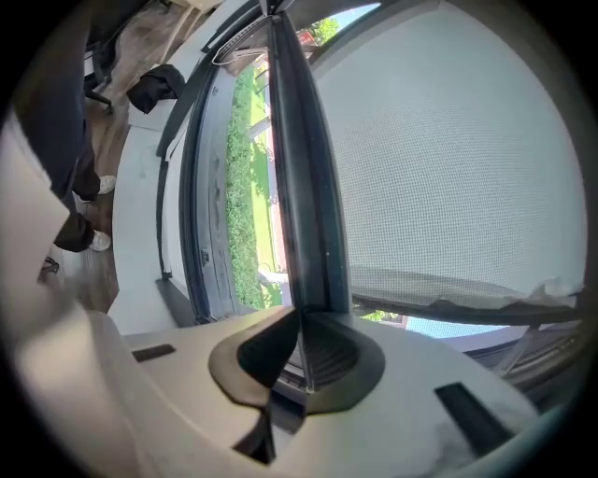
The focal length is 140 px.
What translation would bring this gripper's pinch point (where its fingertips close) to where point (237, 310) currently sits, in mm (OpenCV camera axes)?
(-165, 152, 240)

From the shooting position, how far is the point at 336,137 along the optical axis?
333 millimetres

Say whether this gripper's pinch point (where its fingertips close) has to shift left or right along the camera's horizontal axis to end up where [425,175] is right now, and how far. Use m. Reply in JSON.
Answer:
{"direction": "right", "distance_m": 0.238}

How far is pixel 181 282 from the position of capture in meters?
0.591

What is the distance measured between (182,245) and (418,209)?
0.473 metres

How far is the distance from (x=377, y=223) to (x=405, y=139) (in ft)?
0.611

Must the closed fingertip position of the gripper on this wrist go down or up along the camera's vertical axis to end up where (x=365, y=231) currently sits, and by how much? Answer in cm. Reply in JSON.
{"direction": "up", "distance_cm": 6.5}

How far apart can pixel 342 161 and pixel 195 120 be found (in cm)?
39.3

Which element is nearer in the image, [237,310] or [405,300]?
[405,300]

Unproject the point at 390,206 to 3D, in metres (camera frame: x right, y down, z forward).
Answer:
(0.184, -0.061, 0.257)

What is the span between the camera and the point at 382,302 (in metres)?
0.243

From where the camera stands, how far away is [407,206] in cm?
23.0

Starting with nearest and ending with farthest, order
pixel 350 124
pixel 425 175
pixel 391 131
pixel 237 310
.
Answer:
1. pixel 425 175
2. pixel 391 131
3. pixel 350 124
4. pixel 237 310

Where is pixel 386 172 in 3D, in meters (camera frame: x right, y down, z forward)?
(0.180, -0.134, 0.253)

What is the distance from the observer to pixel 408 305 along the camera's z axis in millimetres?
205

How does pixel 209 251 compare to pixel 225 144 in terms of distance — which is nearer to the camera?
pixel 209 251

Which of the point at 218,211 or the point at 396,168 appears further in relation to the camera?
the point at 218,211

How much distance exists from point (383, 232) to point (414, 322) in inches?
7.29

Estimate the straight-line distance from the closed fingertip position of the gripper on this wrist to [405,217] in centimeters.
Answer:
26.4

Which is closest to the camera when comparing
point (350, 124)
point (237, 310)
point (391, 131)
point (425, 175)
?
point (425, 175)

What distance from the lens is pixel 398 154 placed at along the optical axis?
0.746 feet

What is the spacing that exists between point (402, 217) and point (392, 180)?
3.09 inches

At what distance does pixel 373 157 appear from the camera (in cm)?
26.9

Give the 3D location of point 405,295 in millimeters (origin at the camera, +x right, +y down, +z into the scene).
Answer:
(201, 112, 220)

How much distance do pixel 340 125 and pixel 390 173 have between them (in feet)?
0.652

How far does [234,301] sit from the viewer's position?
0.342 metres

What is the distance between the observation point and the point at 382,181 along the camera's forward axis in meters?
0.263
